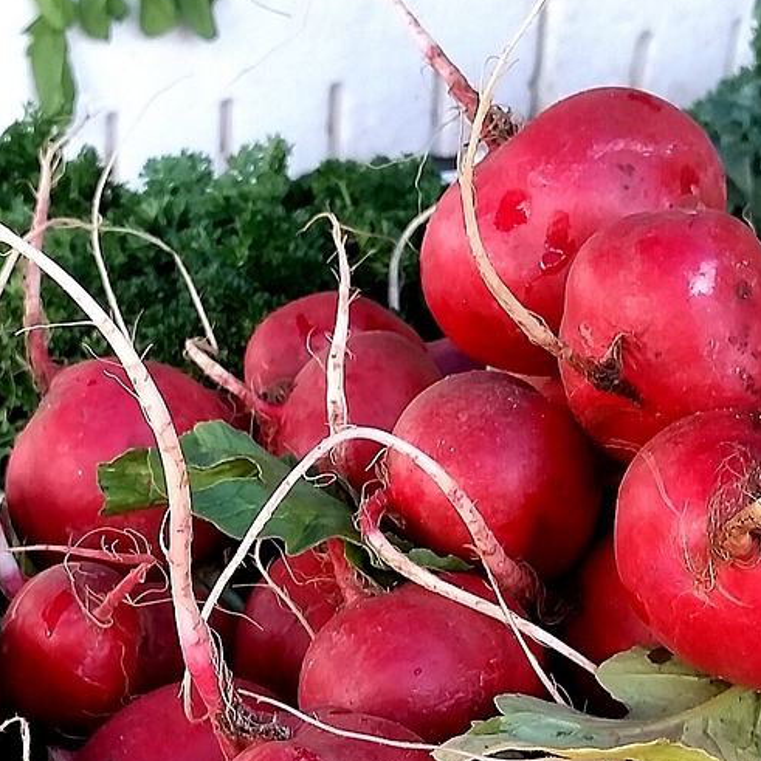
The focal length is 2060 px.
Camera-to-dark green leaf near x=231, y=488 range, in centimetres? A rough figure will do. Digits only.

32

